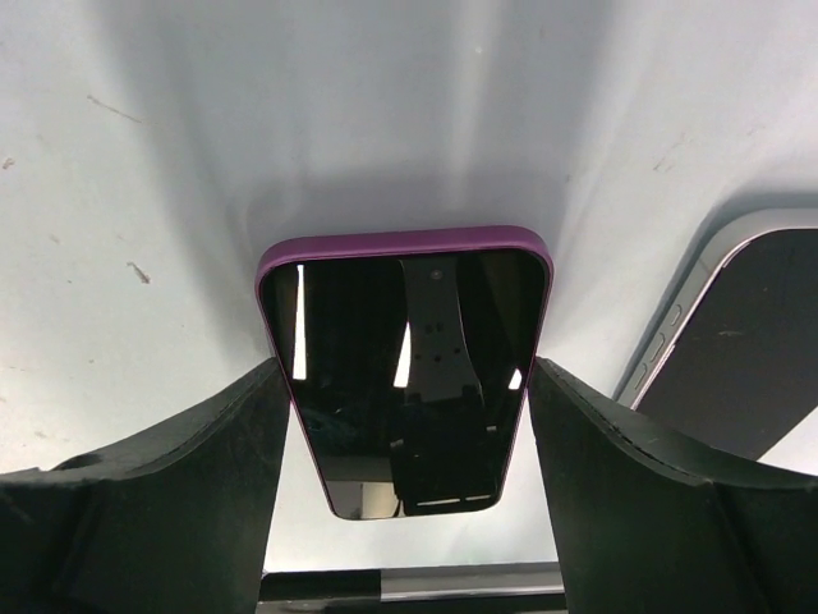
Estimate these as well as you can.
Please say distance from gripper finger tip until the purple phone. In cm, please.
2 cm
